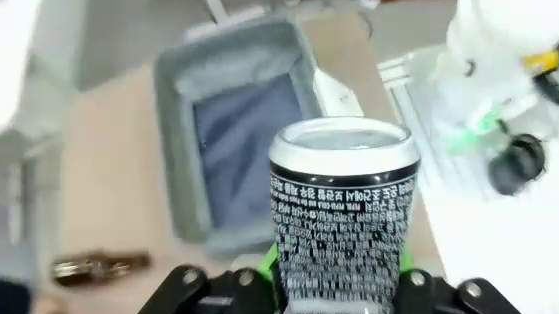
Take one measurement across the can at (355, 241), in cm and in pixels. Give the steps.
Physical size ≈ 3.7 cm
Opposite edges: (276, 241), (404, 241)
Size in pixels = 404 - 276 = 128 px
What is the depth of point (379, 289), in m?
0.10
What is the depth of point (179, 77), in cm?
48.7
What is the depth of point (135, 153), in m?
0.50
